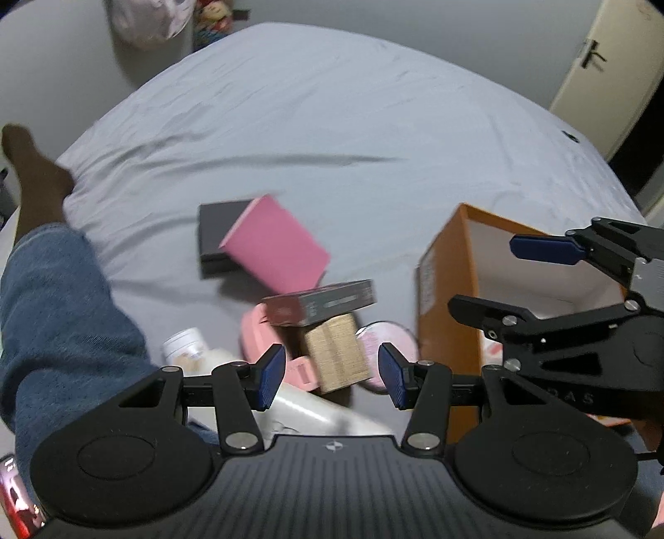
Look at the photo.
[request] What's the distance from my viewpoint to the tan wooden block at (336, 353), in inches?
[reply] 8.2in
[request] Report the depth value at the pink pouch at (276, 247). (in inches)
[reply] 9.6in
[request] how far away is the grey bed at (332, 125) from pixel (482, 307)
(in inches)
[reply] 13.5in
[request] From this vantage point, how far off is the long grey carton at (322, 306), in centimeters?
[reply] 20.7cm
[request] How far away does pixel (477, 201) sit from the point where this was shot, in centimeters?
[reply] 36.4cm
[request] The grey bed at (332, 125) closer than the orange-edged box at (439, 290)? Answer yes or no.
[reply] no
